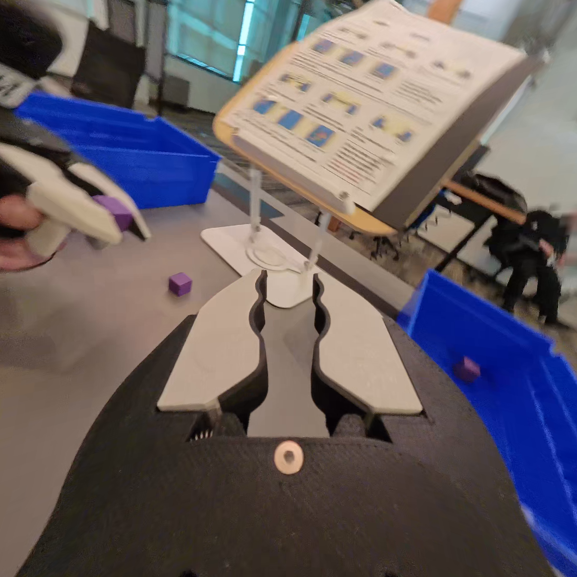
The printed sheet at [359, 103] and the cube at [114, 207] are 34.9 centimeters apart.
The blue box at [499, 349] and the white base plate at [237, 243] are 49.5 centimeters apart.
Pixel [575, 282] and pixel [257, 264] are 489.2 centimeters apart.
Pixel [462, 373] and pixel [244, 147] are 47.5 centimeters apart.
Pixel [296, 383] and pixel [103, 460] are 24.4 centimeters apart.
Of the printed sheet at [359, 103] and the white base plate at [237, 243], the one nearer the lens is the printed sheet.
